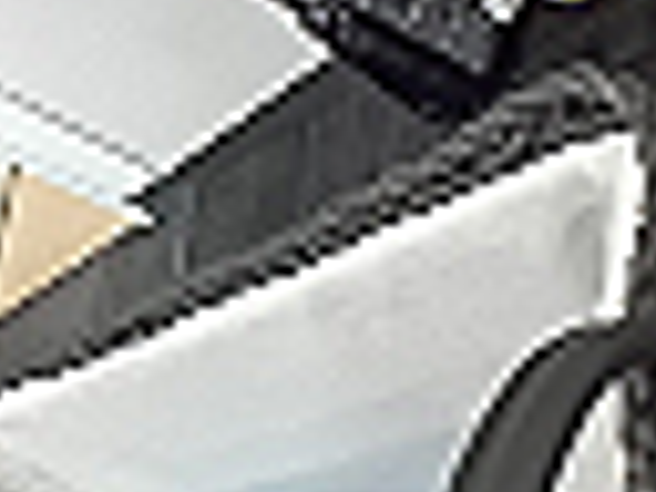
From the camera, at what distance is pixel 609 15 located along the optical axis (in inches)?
44.64

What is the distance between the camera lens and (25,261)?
307.9cm

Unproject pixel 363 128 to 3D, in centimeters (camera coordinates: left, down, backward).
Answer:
(-7.1, -23.4, -181.3)

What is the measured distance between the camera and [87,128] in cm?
207.7

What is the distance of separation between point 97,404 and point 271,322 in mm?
110

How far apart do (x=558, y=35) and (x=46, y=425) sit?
95.6cm

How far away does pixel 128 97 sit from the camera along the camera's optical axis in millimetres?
1979

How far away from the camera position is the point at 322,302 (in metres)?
0.303

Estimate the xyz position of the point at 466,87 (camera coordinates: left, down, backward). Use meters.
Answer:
(-0.182, -0.208, -1.200)

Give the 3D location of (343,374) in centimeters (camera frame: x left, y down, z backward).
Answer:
(-0.6, 4.7, -32.7)

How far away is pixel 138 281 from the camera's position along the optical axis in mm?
2327

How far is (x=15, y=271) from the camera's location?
3.115 m

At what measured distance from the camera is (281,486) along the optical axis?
0.392 metres

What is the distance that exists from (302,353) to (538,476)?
18.1cm

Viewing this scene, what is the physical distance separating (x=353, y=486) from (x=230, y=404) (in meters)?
0.066

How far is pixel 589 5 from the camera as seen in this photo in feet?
3.831
